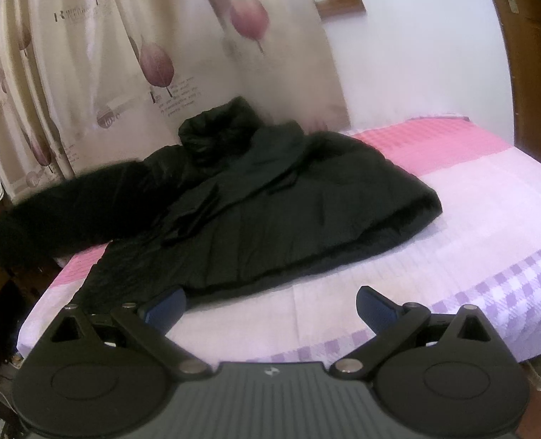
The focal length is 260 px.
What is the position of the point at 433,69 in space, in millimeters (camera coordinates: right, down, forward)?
(472, -447, 570)

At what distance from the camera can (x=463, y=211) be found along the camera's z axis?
11.14 inches

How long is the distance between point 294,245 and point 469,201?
259 mm

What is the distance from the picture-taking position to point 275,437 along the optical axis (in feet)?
0.114

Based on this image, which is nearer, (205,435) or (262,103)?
(205,435)

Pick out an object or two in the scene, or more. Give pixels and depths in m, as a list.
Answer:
- bed (470, 209): 0.281 m
- black padded jacket (274, 209): 0.394 m

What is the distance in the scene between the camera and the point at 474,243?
233 mm

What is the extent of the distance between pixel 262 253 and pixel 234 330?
0.098 metres

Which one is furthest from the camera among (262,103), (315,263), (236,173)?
(262,103)

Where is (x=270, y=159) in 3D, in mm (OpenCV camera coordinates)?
(-1, -119, 516)

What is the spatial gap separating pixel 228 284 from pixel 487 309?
0.898ft

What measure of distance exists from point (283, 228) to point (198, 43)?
0.570 meters

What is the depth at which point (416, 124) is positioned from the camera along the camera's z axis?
603mm

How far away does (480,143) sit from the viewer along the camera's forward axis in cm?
42.0

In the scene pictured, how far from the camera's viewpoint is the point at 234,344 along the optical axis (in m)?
0.247

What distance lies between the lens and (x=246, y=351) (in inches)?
9.22

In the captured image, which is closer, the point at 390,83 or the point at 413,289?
the point at 413,289

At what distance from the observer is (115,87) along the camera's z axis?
2.117 ft
